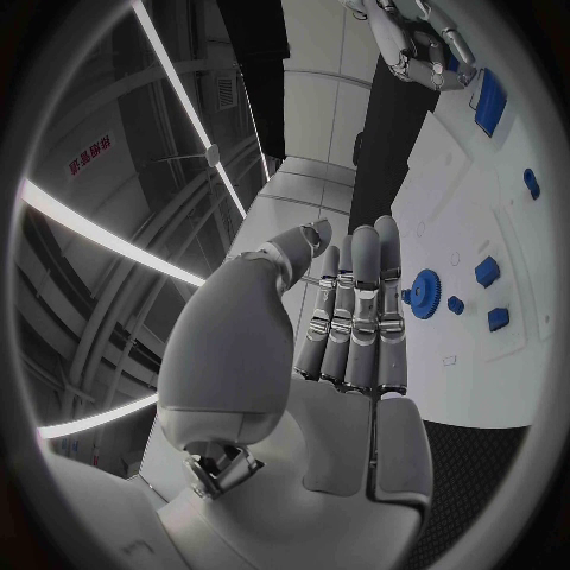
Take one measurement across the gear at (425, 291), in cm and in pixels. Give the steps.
Actual span ≈ 5.6 cm
Edge pixels: (425, 270), (425, 318)
Span in the image = 318 − 270 = 48 px
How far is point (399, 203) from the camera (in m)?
0.298
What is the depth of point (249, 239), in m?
1.661
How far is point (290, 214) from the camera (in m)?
1.811
